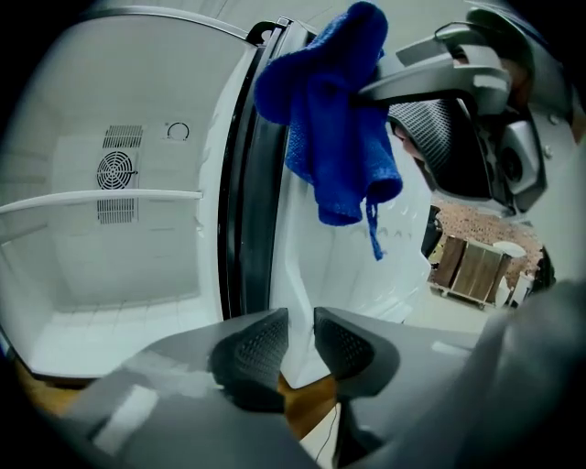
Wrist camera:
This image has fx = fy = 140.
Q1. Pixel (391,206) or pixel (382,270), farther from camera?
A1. Pixel (382,270)

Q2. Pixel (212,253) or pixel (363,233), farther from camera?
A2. Pixel (363,233)

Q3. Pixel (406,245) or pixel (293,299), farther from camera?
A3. Pixel (406,245)

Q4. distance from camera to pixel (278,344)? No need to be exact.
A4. 4 in

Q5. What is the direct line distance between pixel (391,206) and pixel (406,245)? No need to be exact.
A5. 6 in

